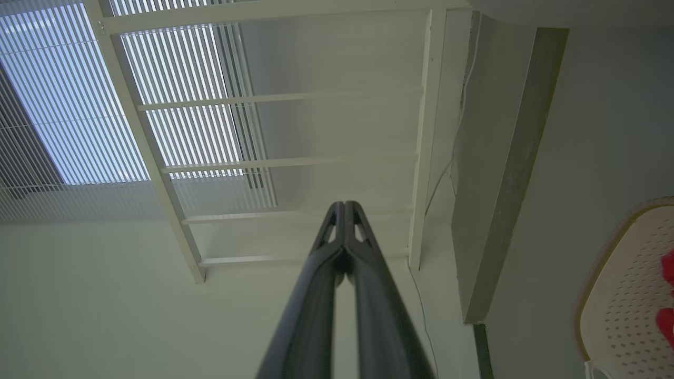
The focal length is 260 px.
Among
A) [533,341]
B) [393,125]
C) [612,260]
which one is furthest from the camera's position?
[393,125]

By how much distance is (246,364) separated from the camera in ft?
2.93

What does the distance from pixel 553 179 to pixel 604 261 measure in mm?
309

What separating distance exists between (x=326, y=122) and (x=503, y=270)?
2.494 feet

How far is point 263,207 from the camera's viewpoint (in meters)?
1.11

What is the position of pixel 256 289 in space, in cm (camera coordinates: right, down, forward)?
(-30.3, 38.5, 98.4)

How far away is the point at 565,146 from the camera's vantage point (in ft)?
1.73

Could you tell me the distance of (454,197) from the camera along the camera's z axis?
103.5 centimetres

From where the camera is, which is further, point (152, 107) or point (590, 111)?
point (152, 107)

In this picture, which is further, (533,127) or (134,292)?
(134,292)

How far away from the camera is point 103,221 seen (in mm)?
1132

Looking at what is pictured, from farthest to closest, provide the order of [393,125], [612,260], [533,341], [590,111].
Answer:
1. [393,125]
2. [533,341]
3. [590,111]
4. [612,260]

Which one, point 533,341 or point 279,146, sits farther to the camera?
point 279,146

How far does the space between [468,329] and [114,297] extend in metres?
1.37

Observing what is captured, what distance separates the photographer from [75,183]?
109.3 cm

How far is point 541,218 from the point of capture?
0.61 metres

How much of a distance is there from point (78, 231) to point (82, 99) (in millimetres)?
598

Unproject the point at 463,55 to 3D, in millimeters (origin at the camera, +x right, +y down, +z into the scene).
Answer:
(396, -419, 788)

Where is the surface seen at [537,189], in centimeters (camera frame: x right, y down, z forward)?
(49.2, 0.0, 61.7)

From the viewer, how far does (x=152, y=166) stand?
2.576ft

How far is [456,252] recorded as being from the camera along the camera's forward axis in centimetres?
95.7

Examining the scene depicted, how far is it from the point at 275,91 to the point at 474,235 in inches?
32.26

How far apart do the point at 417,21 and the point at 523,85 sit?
0.42 metres
